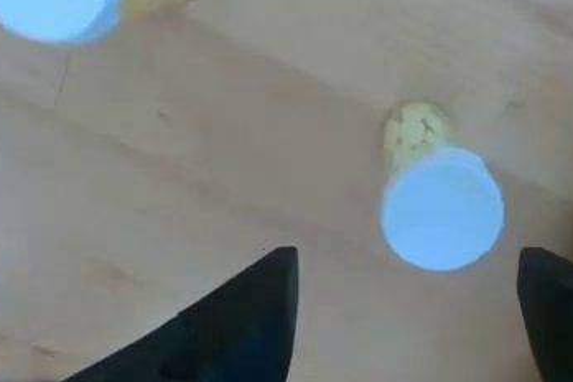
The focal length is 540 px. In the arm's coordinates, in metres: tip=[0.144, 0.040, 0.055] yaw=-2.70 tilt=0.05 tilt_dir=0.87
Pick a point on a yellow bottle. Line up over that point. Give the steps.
Yellow bottle: at (440, 208)
Going straight down, the gripper lands at: (416, 249)
Error right in the picture ≈ 0.004 m
Error up in the picture ≈ 0.009 m
Picture right, in the arm's axes = (cos(yaw), sin(yaw)) = (cos(-2.70), sin(-2.70)) = (-0.904, -0.427)
Picture up, in the arm's axes = (-sin(yaw), cos(yaw)) = (0.427, -0.904)
Move = error right × picture right + error up × picture up = 0.004 × (-0.904, -0.427) + 0.009 × (0.427, -0.904) = (0.000, -0.010) m
Goal = tip + move = (0.144, 0.040) + (0.000, -0.010) = (0.144, 0.030) m
Length of the move = √(0.000² + (-0.010)²) = 0.010 m
Lined up before the move (within 0.02 m)? 0.010 < 0.02, so yes
